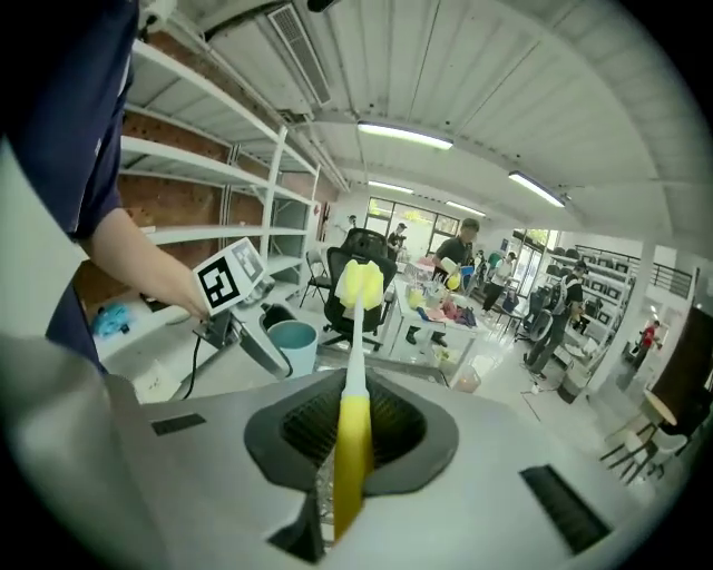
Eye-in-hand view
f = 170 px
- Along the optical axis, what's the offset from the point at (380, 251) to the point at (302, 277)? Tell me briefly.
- The gap is 138 cm.
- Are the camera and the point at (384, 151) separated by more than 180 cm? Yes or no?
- Yes
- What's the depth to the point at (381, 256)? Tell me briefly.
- 110 cm from the camera.
